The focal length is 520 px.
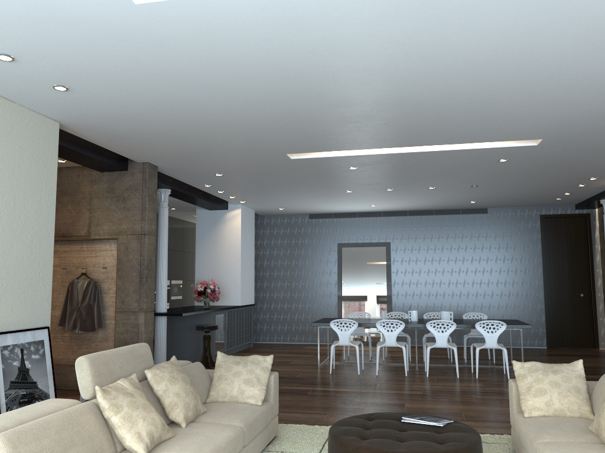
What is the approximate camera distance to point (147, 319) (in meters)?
6.83

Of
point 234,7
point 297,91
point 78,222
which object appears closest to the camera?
point 234,7

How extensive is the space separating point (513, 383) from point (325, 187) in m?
5.28

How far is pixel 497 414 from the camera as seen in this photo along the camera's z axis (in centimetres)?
549

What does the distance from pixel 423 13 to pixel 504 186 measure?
6395 mm

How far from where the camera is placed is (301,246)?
12.2m

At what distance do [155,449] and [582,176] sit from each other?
7493 mm

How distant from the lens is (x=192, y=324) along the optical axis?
9266 millimetres

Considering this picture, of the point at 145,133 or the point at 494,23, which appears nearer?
the point at 494,23

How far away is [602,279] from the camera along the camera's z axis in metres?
10.8

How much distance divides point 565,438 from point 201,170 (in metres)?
5.65

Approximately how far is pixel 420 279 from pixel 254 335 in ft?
13.2

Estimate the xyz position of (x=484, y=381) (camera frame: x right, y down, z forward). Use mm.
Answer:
(2533, 2164, 7282)

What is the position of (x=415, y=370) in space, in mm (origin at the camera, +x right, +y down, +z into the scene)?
(1790, 2276, 8290)

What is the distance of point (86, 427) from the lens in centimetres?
292

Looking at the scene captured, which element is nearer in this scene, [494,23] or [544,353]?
[494,23]

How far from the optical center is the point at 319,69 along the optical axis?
3983 millimetres

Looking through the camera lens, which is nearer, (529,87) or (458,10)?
(458,10)

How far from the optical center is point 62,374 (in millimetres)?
6909

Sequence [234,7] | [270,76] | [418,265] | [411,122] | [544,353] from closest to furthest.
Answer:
[234,7] < [270,76] < [411,122] < [544,353] < [418,265]

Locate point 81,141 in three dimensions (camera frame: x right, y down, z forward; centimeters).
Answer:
(-255, -98, 604)

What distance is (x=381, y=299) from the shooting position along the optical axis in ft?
38.1

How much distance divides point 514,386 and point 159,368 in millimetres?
2751
